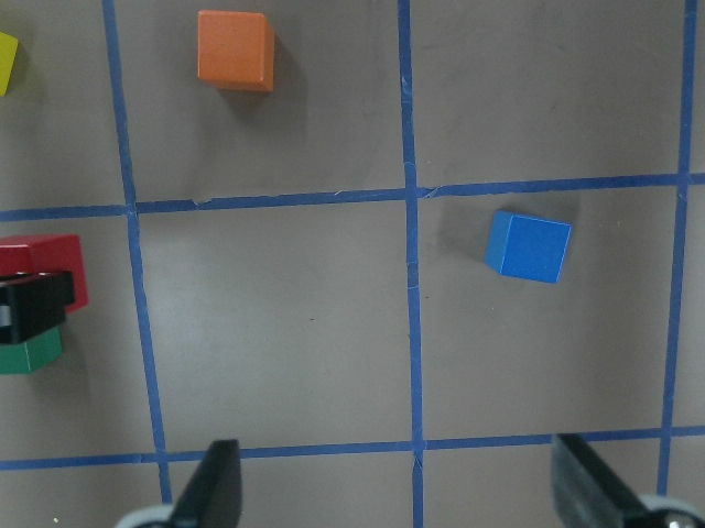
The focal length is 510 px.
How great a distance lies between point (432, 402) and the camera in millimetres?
477

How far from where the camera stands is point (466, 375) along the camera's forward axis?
1.550 ft

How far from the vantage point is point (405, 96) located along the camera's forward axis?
0.428 meters

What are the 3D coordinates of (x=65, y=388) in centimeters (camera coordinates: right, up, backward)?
(-26.8, -11.6, -47.4)

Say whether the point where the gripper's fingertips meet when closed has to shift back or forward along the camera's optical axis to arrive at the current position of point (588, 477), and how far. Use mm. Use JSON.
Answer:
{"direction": "back", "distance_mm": 39}

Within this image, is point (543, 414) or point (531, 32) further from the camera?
point (543, 414)

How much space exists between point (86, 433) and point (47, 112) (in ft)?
0.962

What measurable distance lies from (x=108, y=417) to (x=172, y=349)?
93 millimetres

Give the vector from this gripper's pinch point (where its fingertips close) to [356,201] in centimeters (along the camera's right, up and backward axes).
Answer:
(-1.0, 11.2, -28.4)

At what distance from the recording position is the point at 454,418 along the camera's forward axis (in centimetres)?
48.0

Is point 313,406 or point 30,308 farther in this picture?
point 313,406

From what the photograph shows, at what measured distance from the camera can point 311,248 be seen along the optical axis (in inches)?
17.76

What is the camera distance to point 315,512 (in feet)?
1.632

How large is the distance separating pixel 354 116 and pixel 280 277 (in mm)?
154

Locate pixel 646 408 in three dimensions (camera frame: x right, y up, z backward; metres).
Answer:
(0.273, -0.136, -0.479)

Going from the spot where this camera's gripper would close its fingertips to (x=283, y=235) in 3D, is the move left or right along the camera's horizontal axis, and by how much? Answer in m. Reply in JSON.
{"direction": "left", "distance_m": 0.074}

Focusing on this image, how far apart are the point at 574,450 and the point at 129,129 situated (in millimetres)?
422

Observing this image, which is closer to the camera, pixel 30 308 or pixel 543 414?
pixel 30 308

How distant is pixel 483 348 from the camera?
1.535 ft

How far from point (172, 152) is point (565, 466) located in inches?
15.63

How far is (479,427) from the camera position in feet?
1.581

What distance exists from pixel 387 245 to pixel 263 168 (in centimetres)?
12.6

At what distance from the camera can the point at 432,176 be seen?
440mm

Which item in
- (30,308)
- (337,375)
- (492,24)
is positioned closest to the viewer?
(30,308)

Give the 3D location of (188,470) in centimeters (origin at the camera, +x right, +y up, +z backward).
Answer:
(-15.8, -19.7, -48.9)

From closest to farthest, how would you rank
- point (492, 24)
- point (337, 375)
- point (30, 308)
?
point (30, 308), point (492, 24), point (337, 375)

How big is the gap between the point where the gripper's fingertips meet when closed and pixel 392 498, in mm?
376
